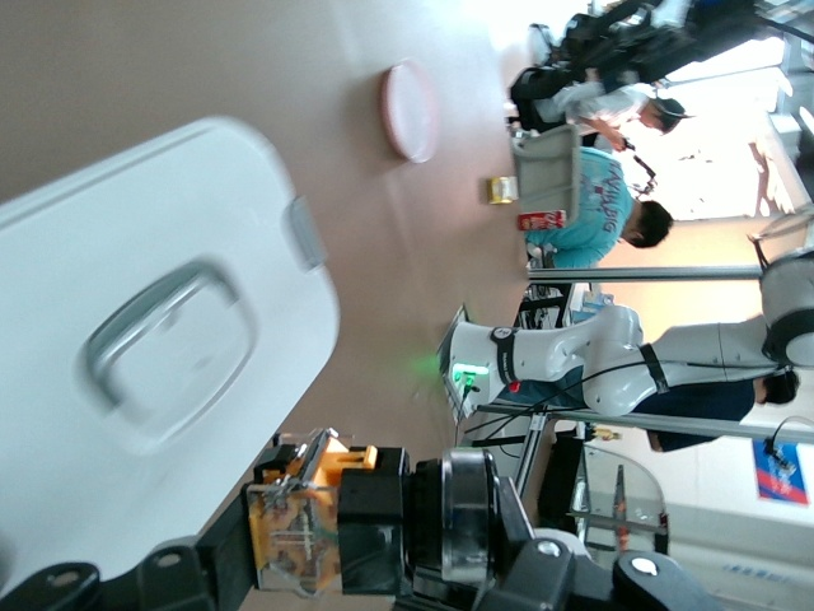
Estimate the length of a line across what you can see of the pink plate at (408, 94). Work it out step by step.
Physical span ≈ 18.1 cm
Edge pixels: (401, 63), (418, 162)
Span in the image = √((418 − 401)² + (162 − 63)²) = 100 px
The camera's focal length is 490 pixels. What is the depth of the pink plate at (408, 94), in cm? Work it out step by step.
Depth = focal length × physical span / span in the image = 490 × 18.1 / 100 = 88.7 cm
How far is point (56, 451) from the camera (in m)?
0.272
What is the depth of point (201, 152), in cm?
36.0
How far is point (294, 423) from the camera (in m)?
0.666
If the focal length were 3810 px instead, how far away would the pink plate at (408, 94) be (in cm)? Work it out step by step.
Depth = focal length × physical span / span in the image = 3810 × 18.1 / 100 = 689.6 cm
